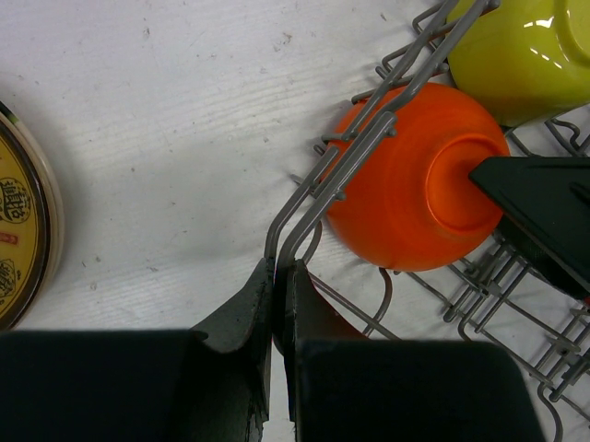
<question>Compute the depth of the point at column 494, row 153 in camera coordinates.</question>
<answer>Depth: 16.9 cm.</answer>
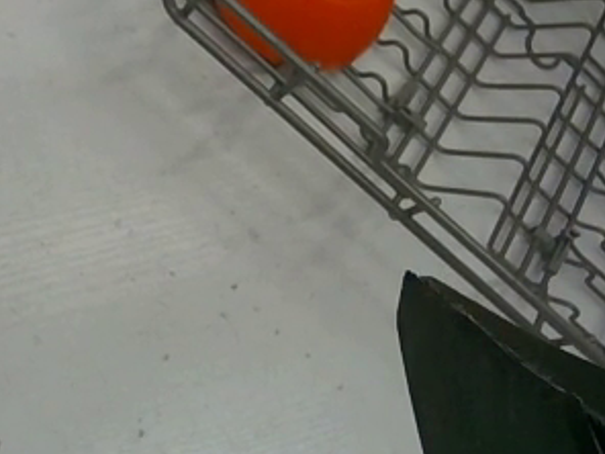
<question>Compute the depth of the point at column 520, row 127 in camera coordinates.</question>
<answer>Depth: 51.5 cm.</answer>
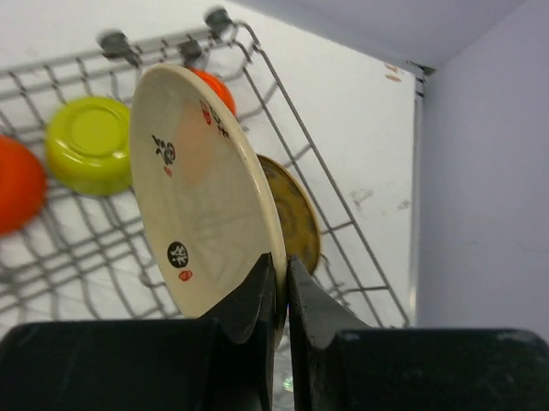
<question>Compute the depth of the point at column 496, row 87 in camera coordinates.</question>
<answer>Depth: 52.0 cm.</answer>
